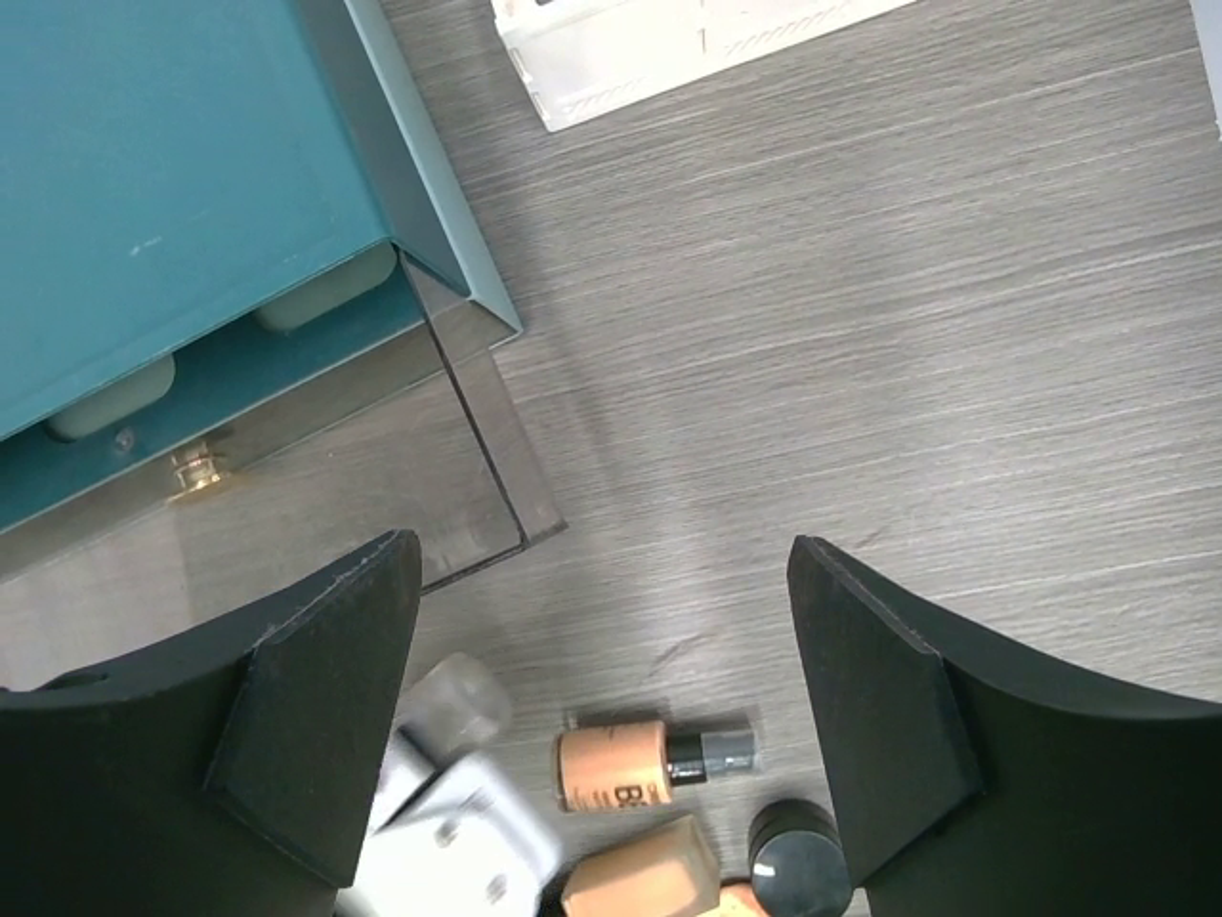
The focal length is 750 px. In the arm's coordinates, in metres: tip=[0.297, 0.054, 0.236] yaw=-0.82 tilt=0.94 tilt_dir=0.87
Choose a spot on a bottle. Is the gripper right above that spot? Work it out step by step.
Bottle: at (631, 765)
Where the gripper would land: (682, 519)
Error right in the picture: about -0.021 m
Error up in the picture: about -0.109 m
Picture right, in the arm's axes = (cos(yaw), sin(yaw)) = (cos(-0.82), sin(-0.82)) = (0.682, -0.731)
Picture up, in the arm's axes = (-sin(yaw), cos(yaw)) = (0.731, 0.682)
Move = error right * picture right + error up * picture up = -0.021 * (0.682, -0.731) + (-0.109) * (0.731, 0.682) = (-0.094, -0.059) m
Target = tip + move = (0.297, 0.054) + (-0.094, -0.059) = (0.203, -0.005) m
Distance to move = sqrt((-0.094)^2 + (-0.059)^2) = 0.111 m
Lined up (within 0.02 m)? 0.111 >= 0.02, so no
